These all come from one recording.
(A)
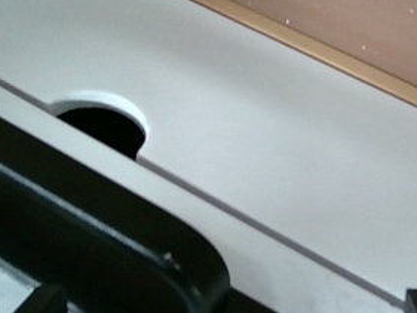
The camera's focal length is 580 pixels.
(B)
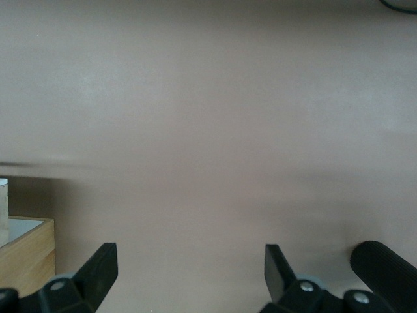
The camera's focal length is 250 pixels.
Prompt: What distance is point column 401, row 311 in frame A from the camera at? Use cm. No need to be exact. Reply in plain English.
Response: That's 18 cm.

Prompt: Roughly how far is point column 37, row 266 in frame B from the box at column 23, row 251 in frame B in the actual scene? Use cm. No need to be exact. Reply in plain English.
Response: Just about 6 cm.

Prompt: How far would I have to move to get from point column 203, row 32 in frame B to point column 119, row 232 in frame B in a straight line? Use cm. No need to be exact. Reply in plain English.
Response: Roughly 48 cm.

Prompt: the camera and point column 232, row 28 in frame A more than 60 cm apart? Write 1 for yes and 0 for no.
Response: 0

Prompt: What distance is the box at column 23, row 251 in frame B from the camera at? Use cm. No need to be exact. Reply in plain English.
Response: Its depth is about 49 cm.

